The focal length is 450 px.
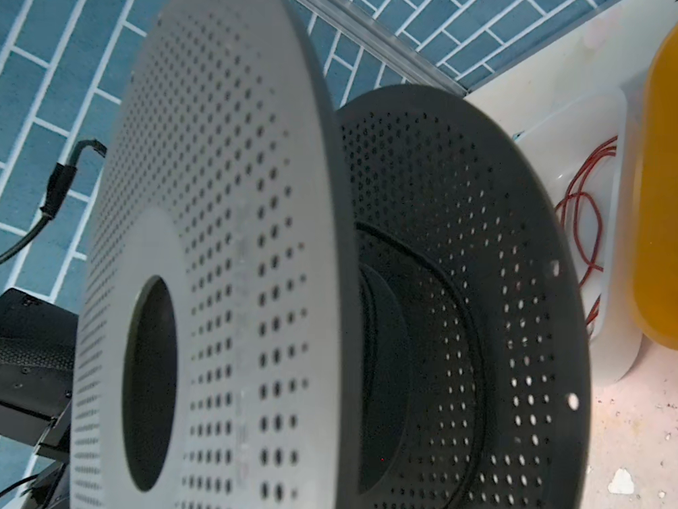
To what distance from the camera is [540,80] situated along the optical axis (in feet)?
1.885

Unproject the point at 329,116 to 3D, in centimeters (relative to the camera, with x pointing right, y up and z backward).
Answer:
(0.0, 1.9, -7.5)

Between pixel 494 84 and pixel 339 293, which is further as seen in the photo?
pixel 494 84

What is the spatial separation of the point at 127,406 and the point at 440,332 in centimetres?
9.8

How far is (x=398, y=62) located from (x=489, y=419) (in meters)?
0.789

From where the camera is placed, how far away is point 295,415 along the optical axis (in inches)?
2.69

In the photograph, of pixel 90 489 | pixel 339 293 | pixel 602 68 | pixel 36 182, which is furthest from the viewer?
pixel 36 182

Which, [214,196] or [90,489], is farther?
[90,489]

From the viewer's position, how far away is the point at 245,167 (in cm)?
9.3

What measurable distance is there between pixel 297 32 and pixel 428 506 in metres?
0.112

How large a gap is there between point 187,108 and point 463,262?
0.252 ft

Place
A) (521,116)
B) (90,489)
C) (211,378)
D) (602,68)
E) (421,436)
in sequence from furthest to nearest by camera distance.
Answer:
1. (521,116)
2. (602,68)
3. (90,489)
4. (421,436)
5. (211,378)

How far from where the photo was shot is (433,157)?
14.2 centimetres

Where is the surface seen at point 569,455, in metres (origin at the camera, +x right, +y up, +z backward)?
(0.051, -0.042, -0.089)

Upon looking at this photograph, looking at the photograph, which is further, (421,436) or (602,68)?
(602,68)

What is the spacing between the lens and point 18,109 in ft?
2.228

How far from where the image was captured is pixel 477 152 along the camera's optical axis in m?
0.127

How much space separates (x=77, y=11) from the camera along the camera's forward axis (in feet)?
2.306

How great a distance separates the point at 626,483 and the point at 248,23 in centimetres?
33.2

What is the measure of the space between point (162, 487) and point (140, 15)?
723 millimetres

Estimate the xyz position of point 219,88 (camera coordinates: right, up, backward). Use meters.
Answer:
(-0.023, 0.031, -0.110)

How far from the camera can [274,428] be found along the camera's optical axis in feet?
0.236

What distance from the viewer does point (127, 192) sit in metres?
0.171
